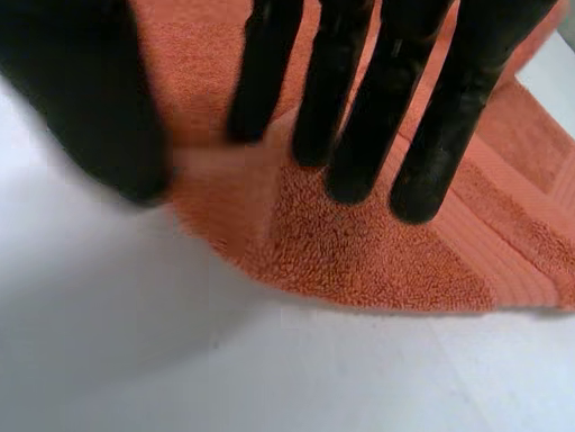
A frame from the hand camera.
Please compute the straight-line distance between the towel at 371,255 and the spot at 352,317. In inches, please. approximately 1.3 inches
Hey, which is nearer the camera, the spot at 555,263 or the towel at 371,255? the towel at 371,255
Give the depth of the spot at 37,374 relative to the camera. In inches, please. approximately 4.7 inches
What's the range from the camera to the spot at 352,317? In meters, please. approximately 0.183 meters
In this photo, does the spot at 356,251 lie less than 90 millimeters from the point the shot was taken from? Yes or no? no
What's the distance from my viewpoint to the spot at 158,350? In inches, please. approximately 5.4 inches
